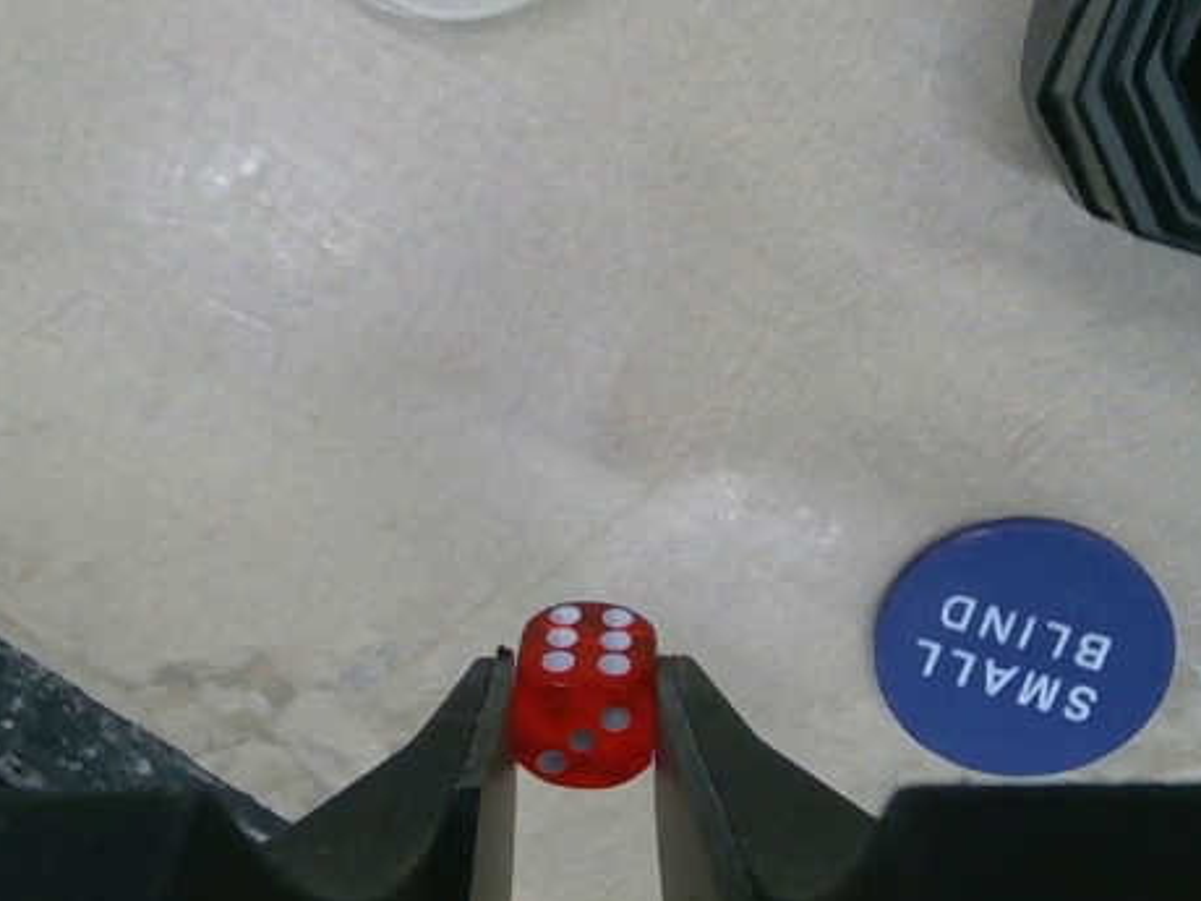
The span of the die seen at <586, 693> from edge to edge is 1.5 centimetres.
The photo places the die seen at <586, 693> at a depth of 12.1 centimetres.
The Small Blind button seen at <1024, 643> is at a depth of 18.7 centimetres.
